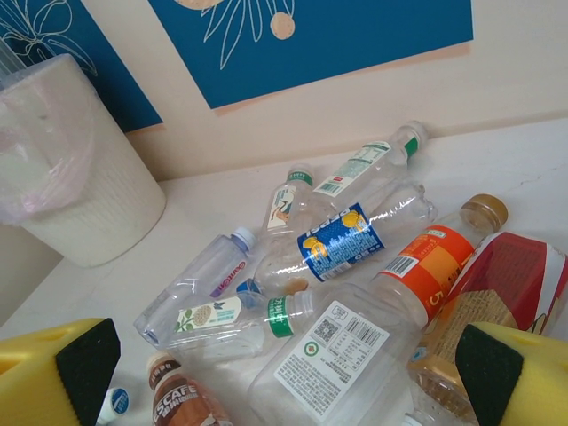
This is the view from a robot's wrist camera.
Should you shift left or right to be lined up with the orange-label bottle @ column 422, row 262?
Right
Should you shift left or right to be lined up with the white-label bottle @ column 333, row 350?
Right
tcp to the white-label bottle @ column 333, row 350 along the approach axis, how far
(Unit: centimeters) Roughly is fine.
14 centimeters
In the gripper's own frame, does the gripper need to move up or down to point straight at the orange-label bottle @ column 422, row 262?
Down
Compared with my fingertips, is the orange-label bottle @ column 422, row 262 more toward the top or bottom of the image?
Top
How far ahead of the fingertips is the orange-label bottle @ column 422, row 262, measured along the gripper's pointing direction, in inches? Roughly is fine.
7 inches
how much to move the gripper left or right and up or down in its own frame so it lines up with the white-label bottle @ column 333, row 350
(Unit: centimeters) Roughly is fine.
4 centimeters to the right; 16 centimeters down
